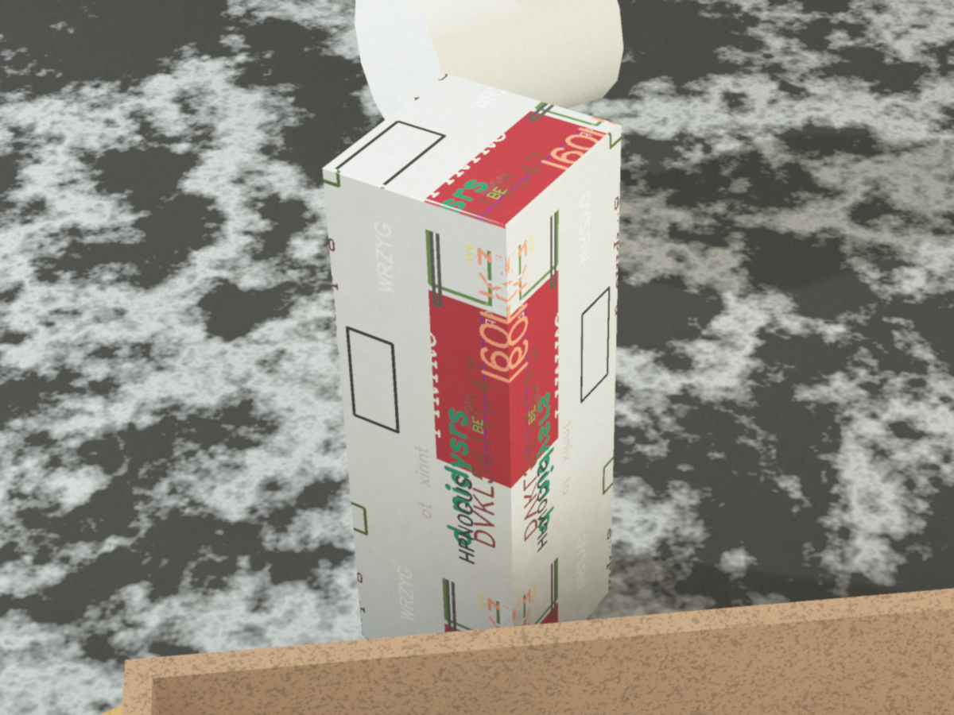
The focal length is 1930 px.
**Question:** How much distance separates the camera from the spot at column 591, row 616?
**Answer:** Roughly 73.3 cm

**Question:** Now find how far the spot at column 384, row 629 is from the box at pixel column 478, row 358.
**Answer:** Roughly 15.1 cm

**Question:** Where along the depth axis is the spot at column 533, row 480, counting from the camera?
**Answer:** Roughly 64.7 cm

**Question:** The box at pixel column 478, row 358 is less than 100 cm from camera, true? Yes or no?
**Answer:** Yes

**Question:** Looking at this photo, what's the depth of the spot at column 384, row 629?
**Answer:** Roughly 71.6 cm

